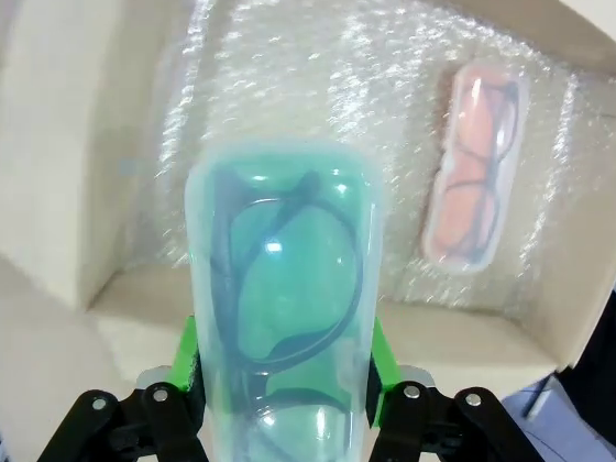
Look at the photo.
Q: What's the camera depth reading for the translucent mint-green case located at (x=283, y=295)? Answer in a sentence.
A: The camera is 0.113 meters from the translucent mint-green case located at (x=283, y=295).
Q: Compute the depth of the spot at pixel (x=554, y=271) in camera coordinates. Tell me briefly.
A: It's roughly 0.302 meters from the lens.
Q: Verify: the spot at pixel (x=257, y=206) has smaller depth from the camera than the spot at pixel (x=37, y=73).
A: yes
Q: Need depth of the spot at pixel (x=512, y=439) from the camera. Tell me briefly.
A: Somewhere near 0.078 meters.
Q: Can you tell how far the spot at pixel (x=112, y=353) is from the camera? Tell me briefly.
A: 0.236 meters, roughly.
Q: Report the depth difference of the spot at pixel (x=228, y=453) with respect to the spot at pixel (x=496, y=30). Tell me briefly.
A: -0.136 meters.
